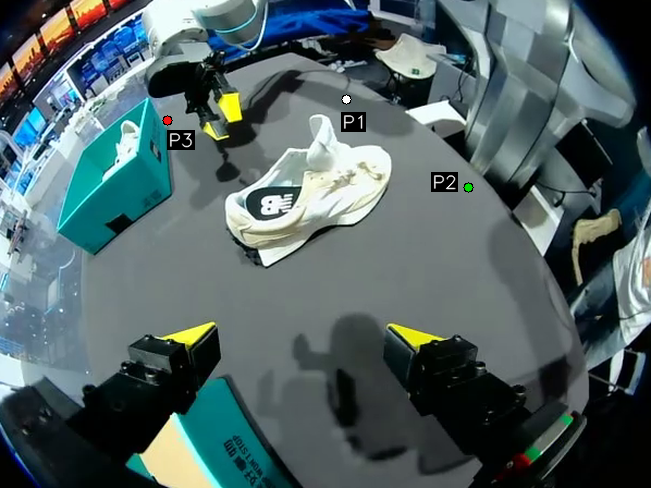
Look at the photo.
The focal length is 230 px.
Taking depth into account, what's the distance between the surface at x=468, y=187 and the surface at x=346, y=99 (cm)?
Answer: 39
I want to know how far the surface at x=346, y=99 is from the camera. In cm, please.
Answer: 54
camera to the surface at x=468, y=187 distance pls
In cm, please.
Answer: 40
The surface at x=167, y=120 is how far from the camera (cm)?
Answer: 59
